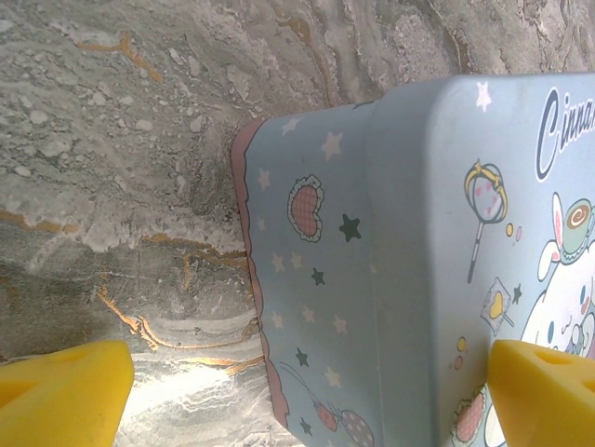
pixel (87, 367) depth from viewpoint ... 3.0 in
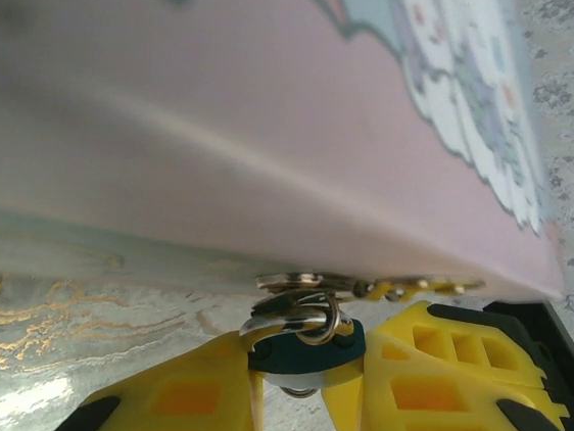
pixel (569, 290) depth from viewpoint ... 21.6 in
